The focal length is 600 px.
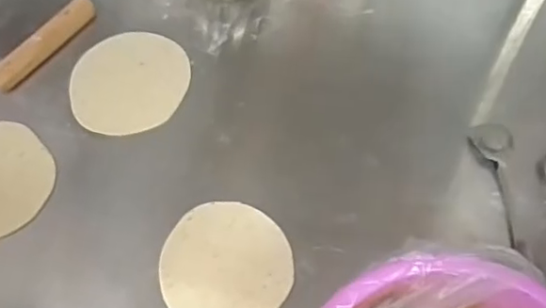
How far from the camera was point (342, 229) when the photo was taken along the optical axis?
61.6cm

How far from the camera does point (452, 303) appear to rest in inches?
19.41

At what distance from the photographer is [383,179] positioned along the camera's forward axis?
651 millimetres

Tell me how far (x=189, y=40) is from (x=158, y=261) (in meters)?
0.280

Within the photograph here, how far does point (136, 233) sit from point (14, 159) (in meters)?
0.157

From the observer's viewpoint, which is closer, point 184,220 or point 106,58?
point 184,220

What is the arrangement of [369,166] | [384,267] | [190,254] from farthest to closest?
[369,166], [190,254], [384,267]

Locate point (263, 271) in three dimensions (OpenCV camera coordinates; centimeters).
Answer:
(-1.0, 12.1, 60.4)

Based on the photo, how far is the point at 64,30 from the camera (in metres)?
0.711

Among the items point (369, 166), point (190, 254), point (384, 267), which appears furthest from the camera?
point (369, 166)

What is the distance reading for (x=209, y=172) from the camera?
2.191 ft

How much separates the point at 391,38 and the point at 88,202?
0.559 metres

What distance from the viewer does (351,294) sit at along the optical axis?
488 millimetres

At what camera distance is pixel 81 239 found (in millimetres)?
621

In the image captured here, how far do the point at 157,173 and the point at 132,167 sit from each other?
2.8 cm

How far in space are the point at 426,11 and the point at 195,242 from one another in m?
0.539

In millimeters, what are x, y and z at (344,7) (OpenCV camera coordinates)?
(108, -223, 933)

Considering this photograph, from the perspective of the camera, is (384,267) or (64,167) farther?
(64,167)

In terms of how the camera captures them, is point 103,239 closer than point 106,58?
Yes

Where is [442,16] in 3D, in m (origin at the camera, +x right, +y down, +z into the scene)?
(0.255, -0.206, 0.923)

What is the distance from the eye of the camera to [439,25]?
93.5 centimetres

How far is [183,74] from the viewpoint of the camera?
0.698 metres

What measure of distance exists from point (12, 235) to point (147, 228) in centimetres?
14.1
